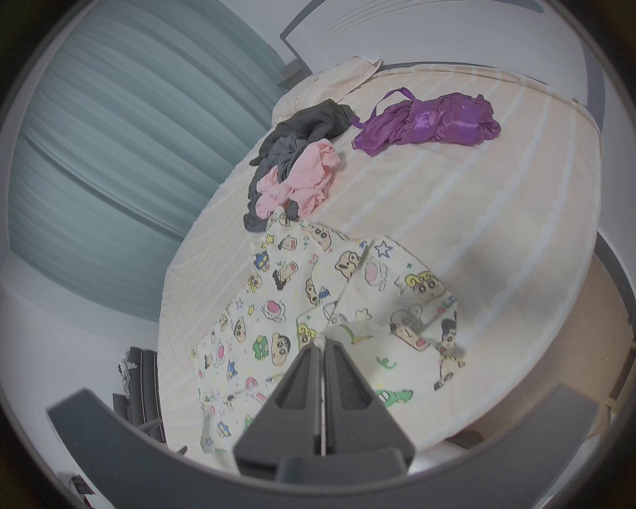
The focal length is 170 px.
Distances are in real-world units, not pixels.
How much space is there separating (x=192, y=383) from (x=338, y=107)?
0.947 metres

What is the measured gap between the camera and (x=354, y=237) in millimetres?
276

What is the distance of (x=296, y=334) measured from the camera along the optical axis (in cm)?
25.8

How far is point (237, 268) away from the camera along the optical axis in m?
0.455

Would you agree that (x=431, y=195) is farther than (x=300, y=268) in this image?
No

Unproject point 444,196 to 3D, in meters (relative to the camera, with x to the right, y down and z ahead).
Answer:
(0.188, -0.087, 0.211)

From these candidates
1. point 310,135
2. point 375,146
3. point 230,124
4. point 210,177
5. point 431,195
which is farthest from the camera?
point 210,177

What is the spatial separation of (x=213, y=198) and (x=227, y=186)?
19.7 centimetres

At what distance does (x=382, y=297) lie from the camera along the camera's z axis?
0.208 metres

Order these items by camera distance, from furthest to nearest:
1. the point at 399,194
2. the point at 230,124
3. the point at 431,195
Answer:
the point at 230,124
the point at 399,194
the point at 431,195

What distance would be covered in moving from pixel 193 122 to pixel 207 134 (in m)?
0.144

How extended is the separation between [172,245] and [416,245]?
1.941 metres

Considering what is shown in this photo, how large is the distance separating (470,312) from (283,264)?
30.5cm

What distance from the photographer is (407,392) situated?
0.426ft

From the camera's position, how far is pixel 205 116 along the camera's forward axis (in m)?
0.920

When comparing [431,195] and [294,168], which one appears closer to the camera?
[431,195]

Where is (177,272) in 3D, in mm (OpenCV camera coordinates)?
(-913, 120, 922)

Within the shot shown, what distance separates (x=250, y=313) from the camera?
1.125 ft

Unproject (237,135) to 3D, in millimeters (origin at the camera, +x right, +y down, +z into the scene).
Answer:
(-642, -952, 1128)

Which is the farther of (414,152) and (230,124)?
(230,124)

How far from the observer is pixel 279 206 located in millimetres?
384

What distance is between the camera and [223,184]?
101.3 cm

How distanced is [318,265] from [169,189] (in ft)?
5.217
